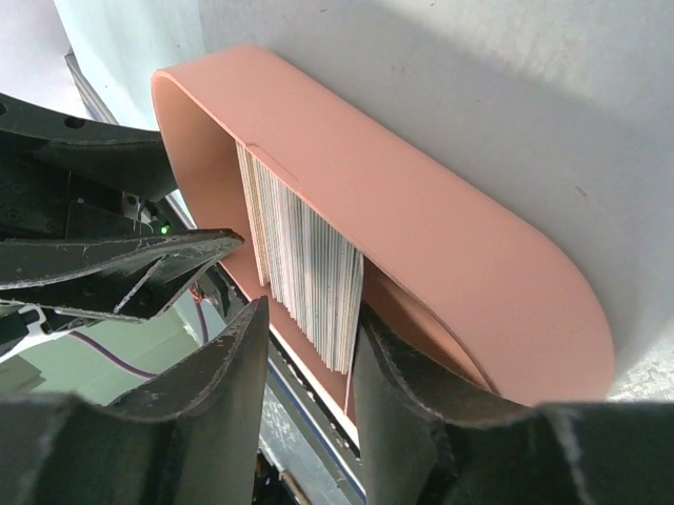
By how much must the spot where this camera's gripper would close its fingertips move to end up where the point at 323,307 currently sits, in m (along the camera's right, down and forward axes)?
(0.005, 0.003, 0.012)

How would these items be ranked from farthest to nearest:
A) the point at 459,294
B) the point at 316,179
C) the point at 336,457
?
the point at 336,457, the point at 316,179, the point at 459,294

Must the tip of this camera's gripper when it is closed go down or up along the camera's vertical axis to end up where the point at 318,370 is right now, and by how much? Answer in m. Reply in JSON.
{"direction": "down", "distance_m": 0.031}

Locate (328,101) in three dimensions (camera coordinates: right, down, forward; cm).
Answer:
(-0.3, -4.8, 14.4)

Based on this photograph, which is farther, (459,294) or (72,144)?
(72,144)

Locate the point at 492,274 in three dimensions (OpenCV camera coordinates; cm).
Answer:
(3.4, 0.5, 10.0)

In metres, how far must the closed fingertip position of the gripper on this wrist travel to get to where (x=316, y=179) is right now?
0.049

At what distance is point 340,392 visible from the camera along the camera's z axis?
18.0 centimetres

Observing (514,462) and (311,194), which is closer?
(514,462)

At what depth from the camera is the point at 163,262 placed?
212 mm

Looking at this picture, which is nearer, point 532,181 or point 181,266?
point 532,181

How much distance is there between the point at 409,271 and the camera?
3.82 inches

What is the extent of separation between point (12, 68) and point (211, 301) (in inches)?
15.41

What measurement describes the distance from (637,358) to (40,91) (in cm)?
71.5

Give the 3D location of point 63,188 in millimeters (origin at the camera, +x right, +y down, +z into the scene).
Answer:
(-143, -33, 228)

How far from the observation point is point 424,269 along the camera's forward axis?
9.8 cm

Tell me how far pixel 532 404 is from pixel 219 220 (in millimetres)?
180

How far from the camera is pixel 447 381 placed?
0.081 m

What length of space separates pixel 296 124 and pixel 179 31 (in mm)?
154

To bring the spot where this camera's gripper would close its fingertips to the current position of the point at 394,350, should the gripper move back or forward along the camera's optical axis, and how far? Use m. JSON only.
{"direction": "back", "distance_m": 0.053}

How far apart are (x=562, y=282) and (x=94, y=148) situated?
213 mm

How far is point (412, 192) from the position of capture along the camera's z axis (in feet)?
0.376

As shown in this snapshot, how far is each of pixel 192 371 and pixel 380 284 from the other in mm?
106

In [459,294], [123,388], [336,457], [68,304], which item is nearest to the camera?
[459,294]

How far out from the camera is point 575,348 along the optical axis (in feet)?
0.339

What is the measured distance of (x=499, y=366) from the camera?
0.303 ft

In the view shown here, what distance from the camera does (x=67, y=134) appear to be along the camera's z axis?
21.4cm
